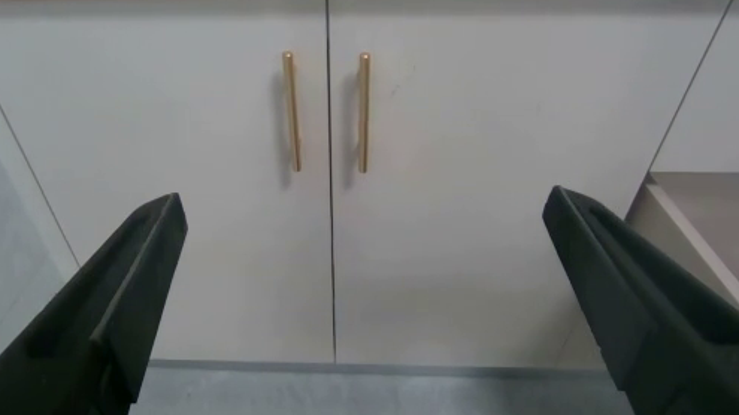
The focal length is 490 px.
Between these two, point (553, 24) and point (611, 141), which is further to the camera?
point (611, 141)

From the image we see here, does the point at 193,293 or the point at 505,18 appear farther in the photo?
the point at 193,293

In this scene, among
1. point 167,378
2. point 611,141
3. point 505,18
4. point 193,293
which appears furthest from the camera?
point 167,378

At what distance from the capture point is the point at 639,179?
0.64m

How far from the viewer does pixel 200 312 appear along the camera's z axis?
0.78 metres

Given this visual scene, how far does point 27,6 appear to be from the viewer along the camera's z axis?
48.2 cm

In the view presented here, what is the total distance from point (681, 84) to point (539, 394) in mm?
652

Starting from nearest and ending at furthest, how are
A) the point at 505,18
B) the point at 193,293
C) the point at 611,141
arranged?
1. the point at 505,18
2. the point at 611,141
3. the point at 193,293

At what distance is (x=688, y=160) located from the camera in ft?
2.04

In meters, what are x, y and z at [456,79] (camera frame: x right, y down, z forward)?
(0.093, -0.138, 0.546)

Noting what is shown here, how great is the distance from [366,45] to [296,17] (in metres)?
0.08

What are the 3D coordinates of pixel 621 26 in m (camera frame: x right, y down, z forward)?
(0.253, -0.182, 0.515)

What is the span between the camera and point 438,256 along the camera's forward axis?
0.72 m

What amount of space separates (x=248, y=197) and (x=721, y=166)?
596 mm

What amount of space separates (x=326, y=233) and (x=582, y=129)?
349 mm

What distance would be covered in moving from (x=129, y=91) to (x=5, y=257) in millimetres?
297

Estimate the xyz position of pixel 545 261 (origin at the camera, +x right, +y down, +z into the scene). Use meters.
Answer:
(0.256, 0.081, 0.731)

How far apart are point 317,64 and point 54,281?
1.742 ft

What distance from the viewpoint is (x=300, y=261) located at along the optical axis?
719 millimetres

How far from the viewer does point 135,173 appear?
611mm

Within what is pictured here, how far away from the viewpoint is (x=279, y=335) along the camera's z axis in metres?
0.83

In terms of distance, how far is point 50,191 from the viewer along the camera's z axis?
624 millimetres

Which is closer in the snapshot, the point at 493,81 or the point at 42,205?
the point at 493,81
